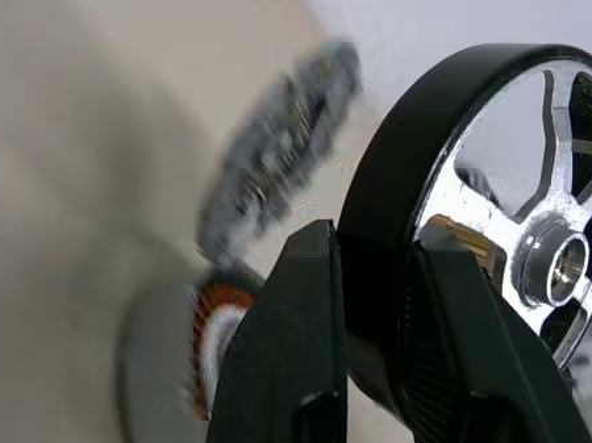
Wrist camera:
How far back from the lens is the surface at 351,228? 8.7 centimetres.
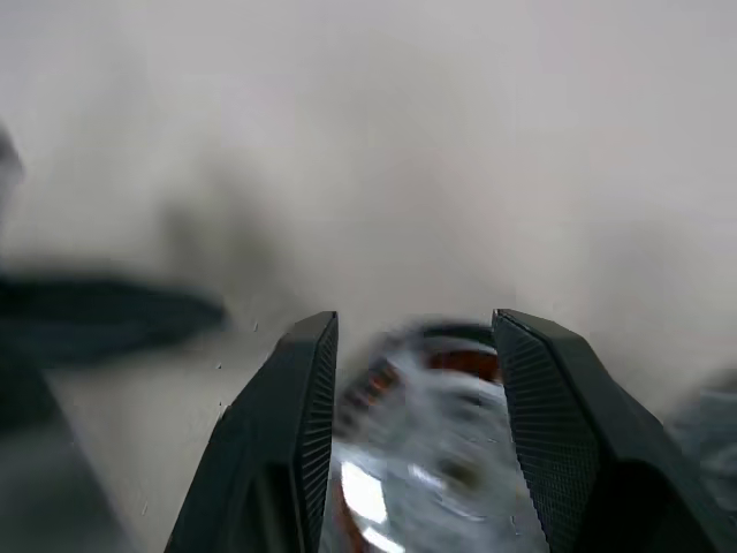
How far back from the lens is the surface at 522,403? 8.4 centimetres.
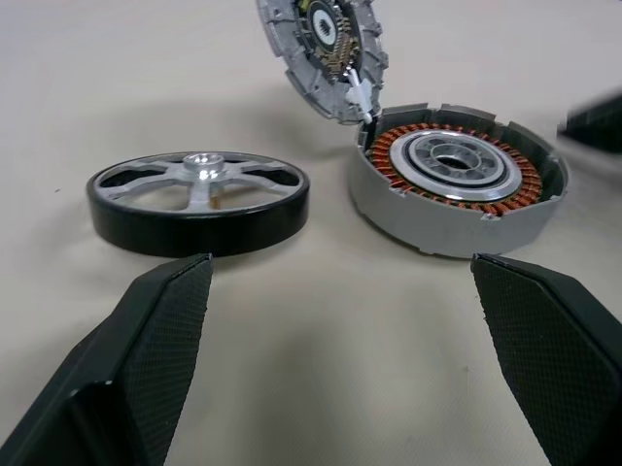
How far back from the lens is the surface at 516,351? 8.2 centimetres.
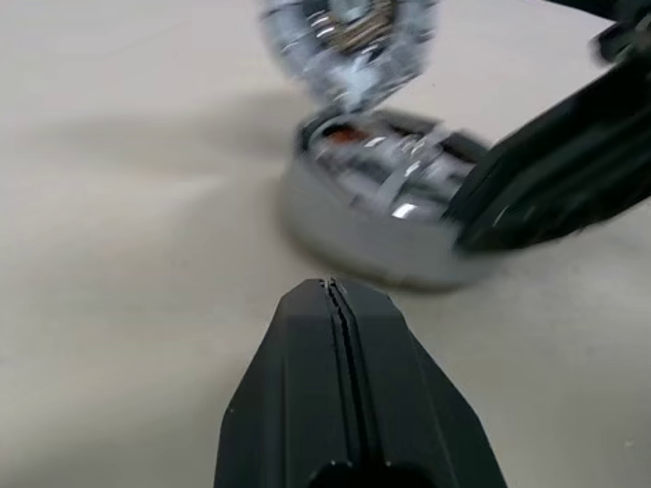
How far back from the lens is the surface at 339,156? 21.2 centimetres.
